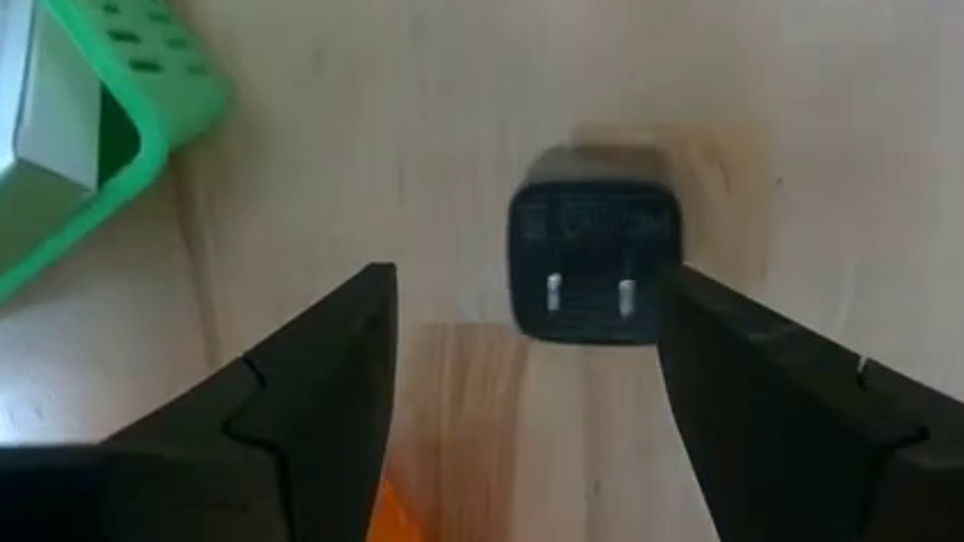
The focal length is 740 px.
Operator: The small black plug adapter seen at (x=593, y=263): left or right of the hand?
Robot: right
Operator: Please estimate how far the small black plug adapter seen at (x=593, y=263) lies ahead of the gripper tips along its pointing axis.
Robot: 0.062 meters
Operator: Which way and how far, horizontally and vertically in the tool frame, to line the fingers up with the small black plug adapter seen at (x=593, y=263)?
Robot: 0.021 meters to the right / 0.026 meters down
